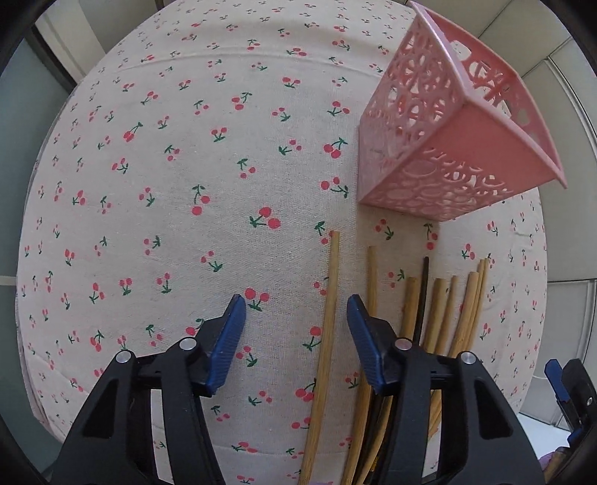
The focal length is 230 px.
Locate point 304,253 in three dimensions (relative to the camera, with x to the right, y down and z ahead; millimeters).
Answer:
(3, 5, 122)

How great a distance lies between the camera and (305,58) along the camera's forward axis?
14.7cm

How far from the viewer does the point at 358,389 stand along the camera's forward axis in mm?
112

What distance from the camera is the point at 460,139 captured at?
0.056 metres

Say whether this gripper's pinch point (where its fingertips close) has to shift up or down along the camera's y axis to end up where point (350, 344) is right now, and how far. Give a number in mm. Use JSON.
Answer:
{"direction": "down", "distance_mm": 21}

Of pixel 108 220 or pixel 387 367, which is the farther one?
pixel 108 220

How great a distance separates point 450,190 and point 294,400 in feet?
0.452

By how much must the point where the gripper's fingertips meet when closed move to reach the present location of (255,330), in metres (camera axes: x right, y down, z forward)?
(-0.022, 0.010, -0.018)

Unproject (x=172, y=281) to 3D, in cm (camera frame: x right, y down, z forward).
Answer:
(-6.9, 2.1, 11.1)

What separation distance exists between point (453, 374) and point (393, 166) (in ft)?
0.292

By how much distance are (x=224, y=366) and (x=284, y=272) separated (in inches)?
2.24

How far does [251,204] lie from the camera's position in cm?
12.4

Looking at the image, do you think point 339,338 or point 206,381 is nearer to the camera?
point 206,381

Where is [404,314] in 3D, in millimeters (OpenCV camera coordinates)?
(63, 42, 123)

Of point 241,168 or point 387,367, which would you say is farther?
point 241,168

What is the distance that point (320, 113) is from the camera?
137mm

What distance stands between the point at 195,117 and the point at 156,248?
9.1 cm

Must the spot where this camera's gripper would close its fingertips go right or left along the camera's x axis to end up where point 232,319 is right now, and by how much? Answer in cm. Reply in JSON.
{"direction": "left", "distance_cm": 3.0}

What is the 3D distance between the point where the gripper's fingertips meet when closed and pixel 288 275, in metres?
0.022

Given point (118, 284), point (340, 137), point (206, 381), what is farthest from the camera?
point (340, 137)

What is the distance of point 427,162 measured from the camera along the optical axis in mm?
75

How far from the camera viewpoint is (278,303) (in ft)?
0.382

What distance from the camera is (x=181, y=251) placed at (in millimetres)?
115

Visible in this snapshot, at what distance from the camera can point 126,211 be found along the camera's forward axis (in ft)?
0.373

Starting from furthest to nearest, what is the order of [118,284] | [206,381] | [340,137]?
[340,137], [118,284], [206,381]

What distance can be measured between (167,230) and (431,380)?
0.146 meters

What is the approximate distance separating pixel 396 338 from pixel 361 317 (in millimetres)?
21
